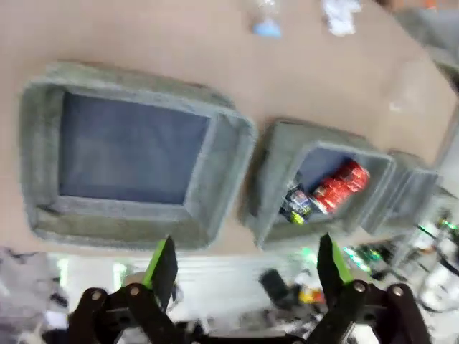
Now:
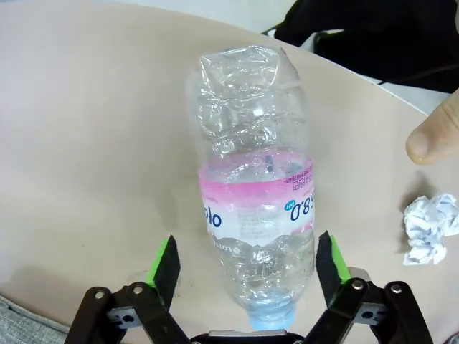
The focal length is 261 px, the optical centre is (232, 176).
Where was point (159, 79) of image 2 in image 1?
out of view
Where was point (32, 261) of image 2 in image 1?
[121, 15]
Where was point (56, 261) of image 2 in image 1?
[143, 10]
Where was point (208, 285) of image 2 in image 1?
[234, 22]
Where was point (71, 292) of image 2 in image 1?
[146, 34]
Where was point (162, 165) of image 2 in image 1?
out of view
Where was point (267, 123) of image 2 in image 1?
out of view
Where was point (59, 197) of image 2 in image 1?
out of view
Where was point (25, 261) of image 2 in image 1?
[113, 17]
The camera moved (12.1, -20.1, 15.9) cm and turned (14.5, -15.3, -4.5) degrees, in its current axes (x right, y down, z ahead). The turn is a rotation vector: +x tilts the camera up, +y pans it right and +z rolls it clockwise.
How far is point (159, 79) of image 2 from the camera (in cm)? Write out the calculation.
In image 1: out of view, so can't triangulate
Estimated depth ≈ 13.3 cm
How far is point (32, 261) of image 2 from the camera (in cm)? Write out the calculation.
In image 1: (121, 15)
Lens distortion: too large to triangulate
Estimated depth ≈ 16.2 cm
